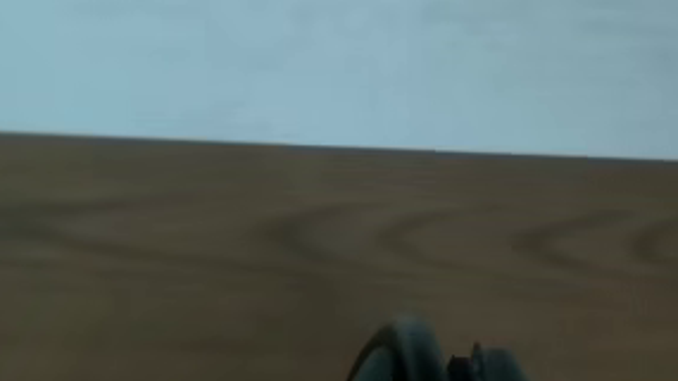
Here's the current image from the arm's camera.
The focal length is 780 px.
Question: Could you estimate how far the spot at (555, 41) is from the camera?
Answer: Close to 23.7 in.

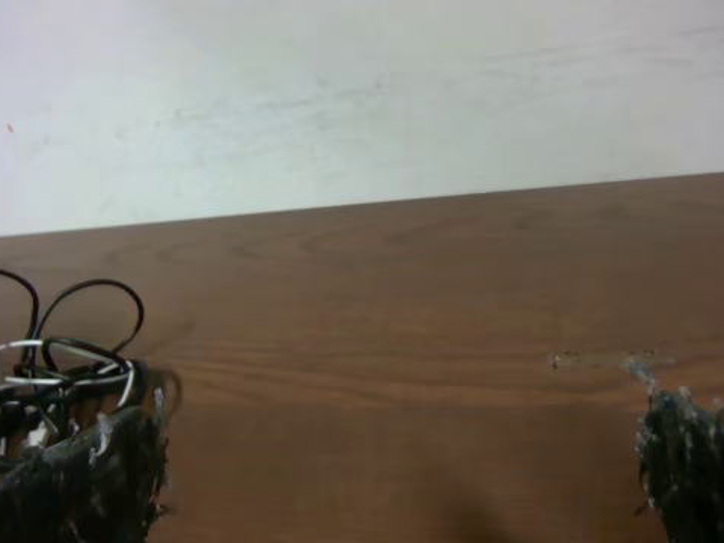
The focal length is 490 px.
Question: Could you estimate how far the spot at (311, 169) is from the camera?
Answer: Close to 25.3 in.

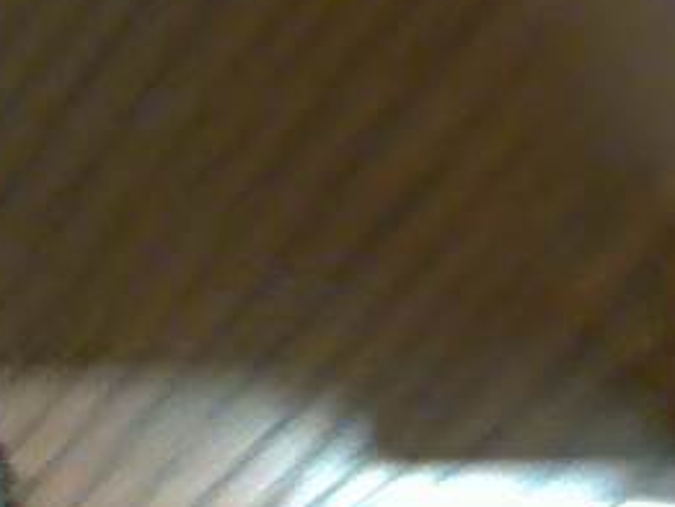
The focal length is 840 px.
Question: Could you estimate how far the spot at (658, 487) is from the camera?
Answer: Close to 3.8 in.

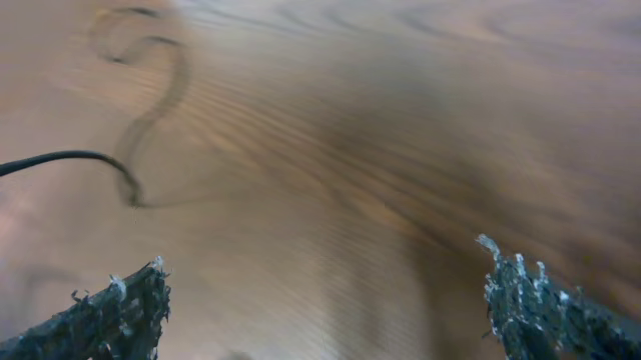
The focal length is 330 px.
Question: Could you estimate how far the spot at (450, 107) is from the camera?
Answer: Close to 11.6 in.

